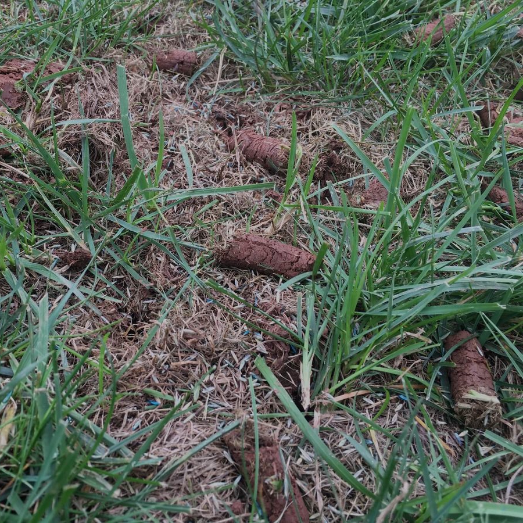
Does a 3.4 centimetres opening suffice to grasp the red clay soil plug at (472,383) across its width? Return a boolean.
true
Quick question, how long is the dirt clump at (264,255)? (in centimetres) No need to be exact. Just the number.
5
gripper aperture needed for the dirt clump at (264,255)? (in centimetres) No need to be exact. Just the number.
2
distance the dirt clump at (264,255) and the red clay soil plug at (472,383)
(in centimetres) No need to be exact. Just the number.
11
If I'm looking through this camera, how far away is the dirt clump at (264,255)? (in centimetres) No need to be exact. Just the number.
34
